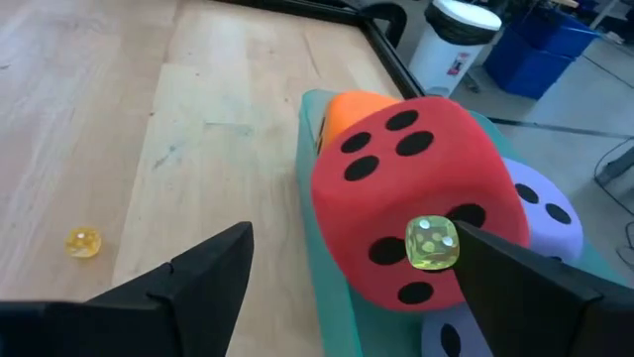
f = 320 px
Seen from the camera, which is farther off, the spot at (x=8, y=150) or the tiny yellow-green die @ (x=433, y=243)?
The spot at (x=8, y=150).
Seen from the camera, which is farther off, the spot at (x=421, y=61) or the spot at (x=509, y=83)?
The spot at (x=509, y=83).
Seen from the camera, which is farther off, the spot at (x=482, y=98) or the spot at (x=581, y=171)?
The spot at (x=482, y=98).
Seen from the camera, which is farther off, the spot at (x=387, y=253) or the spot at (x=201, y=155)?
The spot at (x=201, y=155).
Using depth, how far is the spot at (x=201, y=155) from the tiny yellow-green die @ (x=433, y=243)?
223 mm.
Could you tell me how far apart the spot at (x=387, y=253) and the spot at (x=8, y=150) really are?
275 mm.
